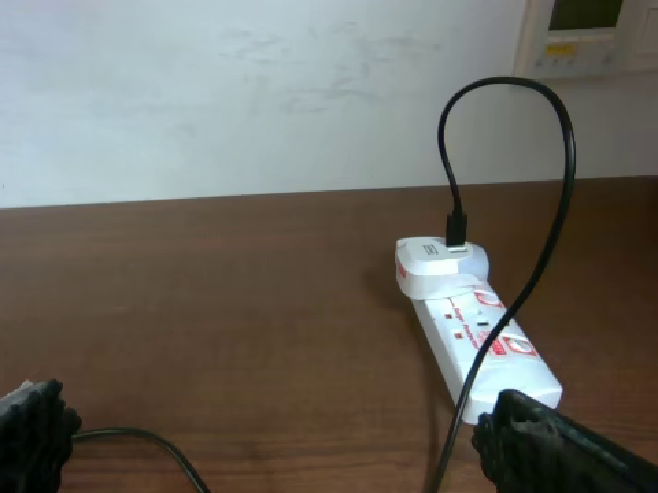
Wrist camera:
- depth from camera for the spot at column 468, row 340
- 0.330 metres.
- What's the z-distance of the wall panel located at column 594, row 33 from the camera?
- 0.573 metres.
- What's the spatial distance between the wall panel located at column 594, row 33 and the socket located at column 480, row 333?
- 0.452 metres.
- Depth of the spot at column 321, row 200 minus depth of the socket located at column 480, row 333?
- 0.273 metres.
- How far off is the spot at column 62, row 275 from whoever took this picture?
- 0.440 metres.
